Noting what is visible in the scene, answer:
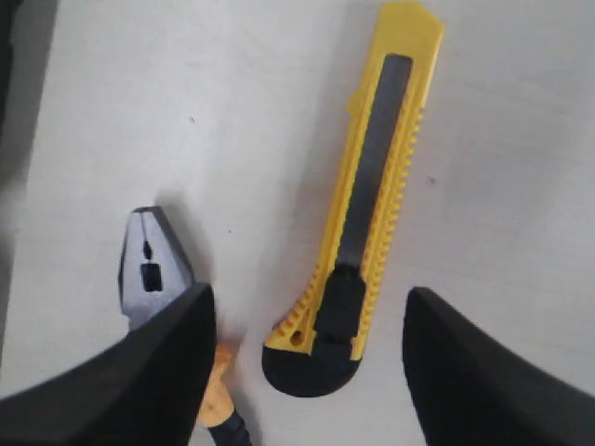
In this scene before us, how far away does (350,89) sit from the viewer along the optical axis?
0.16 m

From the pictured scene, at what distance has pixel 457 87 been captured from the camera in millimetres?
159

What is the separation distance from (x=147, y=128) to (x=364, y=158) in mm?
79

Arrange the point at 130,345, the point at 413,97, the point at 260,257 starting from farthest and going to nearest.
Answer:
the point at 260,257 → the point at 413,97 → the point at 130,345

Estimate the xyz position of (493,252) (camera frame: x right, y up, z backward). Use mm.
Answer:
(73, -18, -172)

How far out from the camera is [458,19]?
15.5 cm

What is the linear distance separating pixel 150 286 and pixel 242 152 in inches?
2.27

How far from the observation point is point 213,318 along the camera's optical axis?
115mm

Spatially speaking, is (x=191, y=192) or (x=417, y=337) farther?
(x=191, y=192)

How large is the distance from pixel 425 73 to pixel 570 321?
0.11 metres

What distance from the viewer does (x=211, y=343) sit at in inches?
4.44

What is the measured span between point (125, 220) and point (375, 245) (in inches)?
3.70

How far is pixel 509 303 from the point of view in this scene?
0.18m

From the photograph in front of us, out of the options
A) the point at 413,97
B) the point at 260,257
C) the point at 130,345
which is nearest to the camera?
the point at 130,345

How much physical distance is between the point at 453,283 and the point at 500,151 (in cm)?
5.2

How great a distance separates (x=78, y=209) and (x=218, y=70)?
7.4 centimetres

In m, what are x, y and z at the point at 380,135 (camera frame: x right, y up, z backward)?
(0.029, 0.024, -0.157)

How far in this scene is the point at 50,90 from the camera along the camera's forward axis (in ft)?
0.54

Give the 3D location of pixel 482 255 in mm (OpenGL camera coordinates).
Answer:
(69, -19, -172)

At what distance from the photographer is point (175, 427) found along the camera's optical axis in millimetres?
88

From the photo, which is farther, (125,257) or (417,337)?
(125,257)

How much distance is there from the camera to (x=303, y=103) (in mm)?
162

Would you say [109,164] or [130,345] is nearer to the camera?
[130,345]
